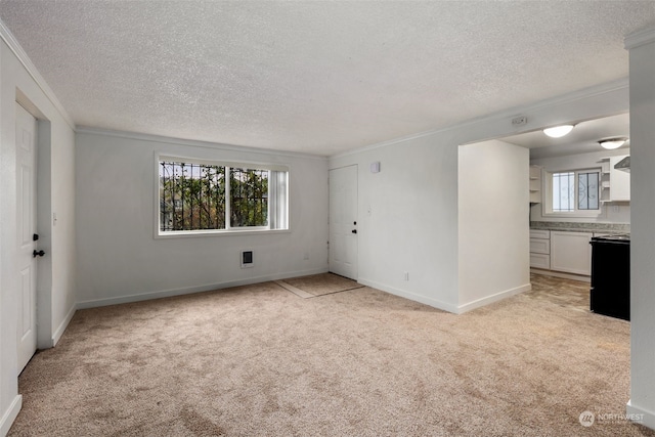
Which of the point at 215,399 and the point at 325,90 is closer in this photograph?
the point at 215,399

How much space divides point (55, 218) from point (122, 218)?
1.20 m

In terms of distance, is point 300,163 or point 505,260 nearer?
point 505,260

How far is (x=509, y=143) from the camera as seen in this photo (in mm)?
4574

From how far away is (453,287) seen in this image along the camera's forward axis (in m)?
3.86

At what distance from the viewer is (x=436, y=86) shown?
265cm

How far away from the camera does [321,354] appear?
274 cm

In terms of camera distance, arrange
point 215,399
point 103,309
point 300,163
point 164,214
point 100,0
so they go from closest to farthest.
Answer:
point 100,0
point 215,399
point 103,309
point 164,214
point 300,163

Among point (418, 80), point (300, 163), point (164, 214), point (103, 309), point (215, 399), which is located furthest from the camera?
point (300, 163)

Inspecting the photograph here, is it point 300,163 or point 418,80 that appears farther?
point 300,163

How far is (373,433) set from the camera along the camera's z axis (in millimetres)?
1782

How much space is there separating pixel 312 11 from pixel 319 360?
246 centimetres

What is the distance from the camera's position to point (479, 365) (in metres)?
2.54

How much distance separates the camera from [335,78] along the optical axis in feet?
8.11

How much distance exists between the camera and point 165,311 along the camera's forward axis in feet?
12.7

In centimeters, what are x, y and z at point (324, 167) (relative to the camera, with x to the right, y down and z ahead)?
(-5, -98, 605)

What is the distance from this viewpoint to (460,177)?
3826mm

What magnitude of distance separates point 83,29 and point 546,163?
23.4 ft

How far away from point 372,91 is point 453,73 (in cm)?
67

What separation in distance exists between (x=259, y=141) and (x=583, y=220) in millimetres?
5813

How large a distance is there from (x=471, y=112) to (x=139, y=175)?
422 cm

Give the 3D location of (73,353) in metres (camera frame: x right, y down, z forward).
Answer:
(-2.20, 1.17, 2.74)

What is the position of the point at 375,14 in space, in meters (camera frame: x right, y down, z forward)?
(0.25, -1.07, 1.67)
